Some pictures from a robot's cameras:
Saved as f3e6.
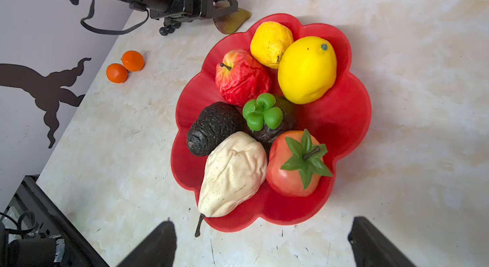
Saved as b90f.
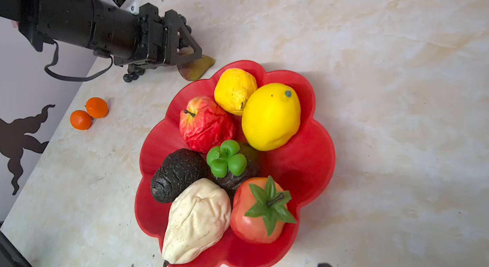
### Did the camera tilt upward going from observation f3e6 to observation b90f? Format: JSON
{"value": "yes"}

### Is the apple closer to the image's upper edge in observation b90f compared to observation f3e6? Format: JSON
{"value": "no"}

